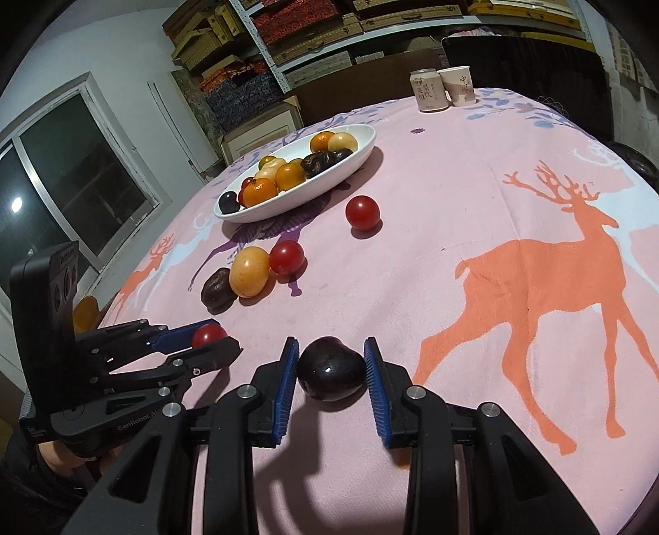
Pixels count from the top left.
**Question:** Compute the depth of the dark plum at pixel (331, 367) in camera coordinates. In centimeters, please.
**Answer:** 10.8

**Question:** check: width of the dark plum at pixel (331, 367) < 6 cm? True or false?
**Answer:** True.

